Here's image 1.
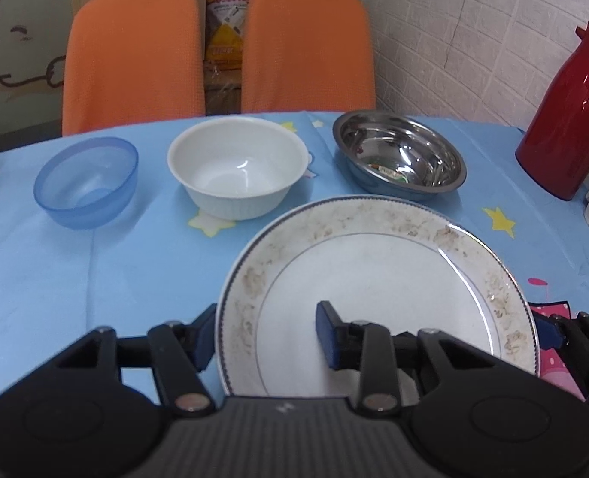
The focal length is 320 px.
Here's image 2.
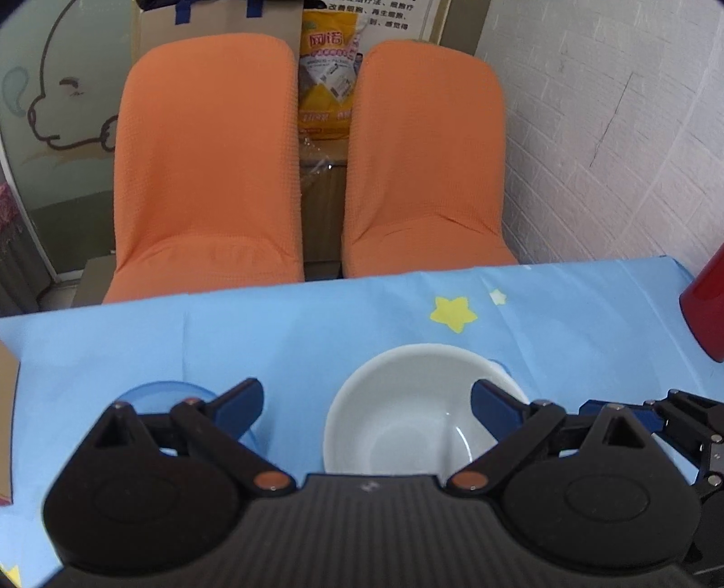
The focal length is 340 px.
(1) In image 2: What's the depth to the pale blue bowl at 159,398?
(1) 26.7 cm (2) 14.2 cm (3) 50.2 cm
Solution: 2
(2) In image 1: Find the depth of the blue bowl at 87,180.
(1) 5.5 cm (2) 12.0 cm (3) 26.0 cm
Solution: 3
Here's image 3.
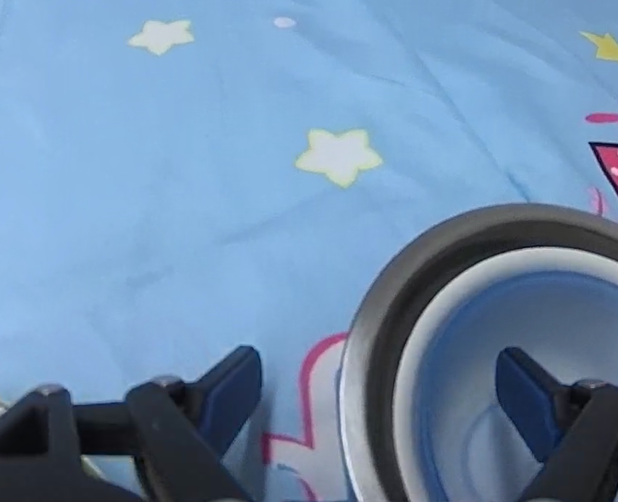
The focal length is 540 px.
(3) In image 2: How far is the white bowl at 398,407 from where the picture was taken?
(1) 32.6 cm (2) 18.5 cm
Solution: 2
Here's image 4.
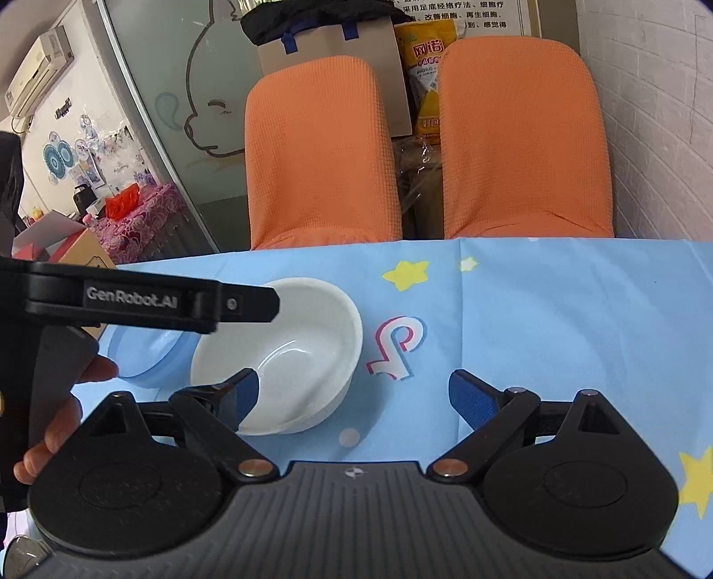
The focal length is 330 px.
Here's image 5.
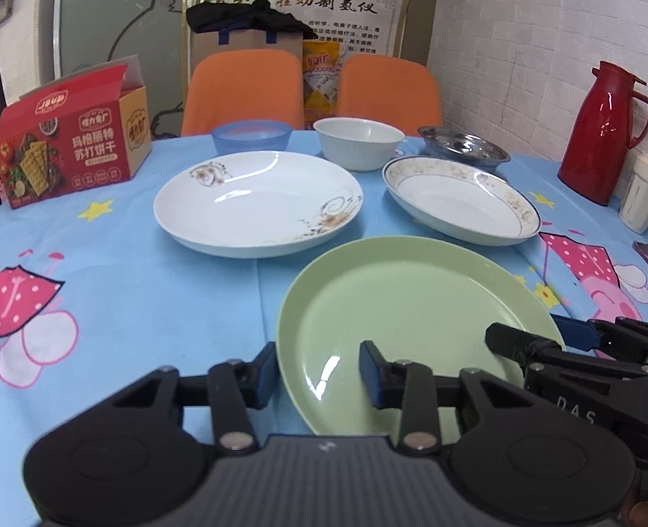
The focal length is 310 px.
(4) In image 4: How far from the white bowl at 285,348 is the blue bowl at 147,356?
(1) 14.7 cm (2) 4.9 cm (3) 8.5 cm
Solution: 1
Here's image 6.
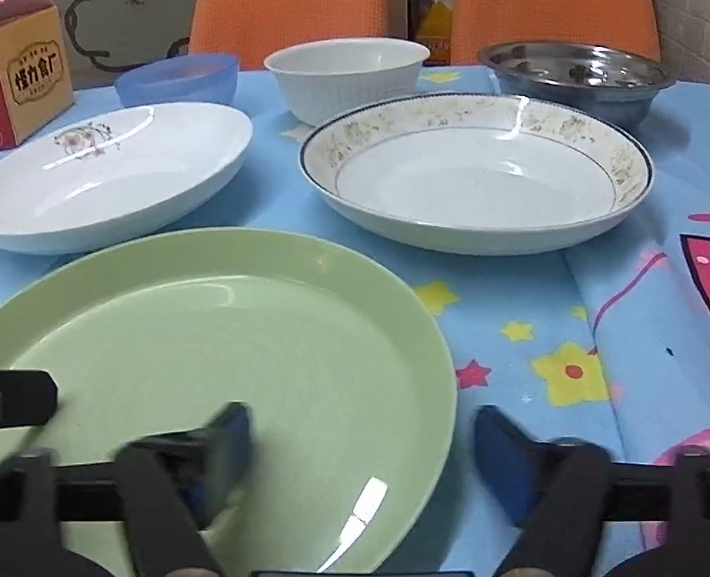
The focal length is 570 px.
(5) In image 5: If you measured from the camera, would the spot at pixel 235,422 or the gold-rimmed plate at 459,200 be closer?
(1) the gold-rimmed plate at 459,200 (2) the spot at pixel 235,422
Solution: 2
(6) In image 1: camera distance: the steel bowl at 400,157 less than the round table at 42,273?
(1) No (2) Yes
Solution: 1
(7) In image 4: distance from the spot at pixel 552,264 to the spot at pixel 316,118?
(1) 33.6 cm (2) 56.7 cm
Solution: 2
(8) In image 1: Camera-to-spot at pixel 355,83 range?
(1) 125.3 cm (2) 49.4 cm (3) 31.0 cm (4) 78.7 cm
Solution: 4
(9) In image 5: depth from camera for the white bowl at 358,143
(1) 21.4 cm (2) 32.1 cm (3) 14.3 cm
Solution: 2
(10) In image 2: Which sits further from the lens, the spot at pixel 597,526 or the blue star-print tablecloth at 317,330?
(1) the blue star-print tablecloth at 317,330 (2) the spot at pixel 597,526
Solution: 1
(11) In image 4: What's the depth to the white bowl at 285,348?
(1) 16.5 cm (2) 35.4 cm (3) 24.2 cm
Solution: 3
